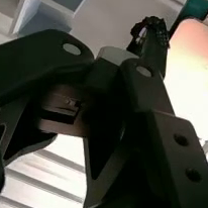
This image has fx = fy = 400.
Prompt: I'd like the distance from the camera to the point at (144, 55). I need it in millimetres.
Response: ~130 millimetres.

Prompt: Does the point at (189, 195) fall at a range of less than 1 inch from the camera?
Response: Nope.

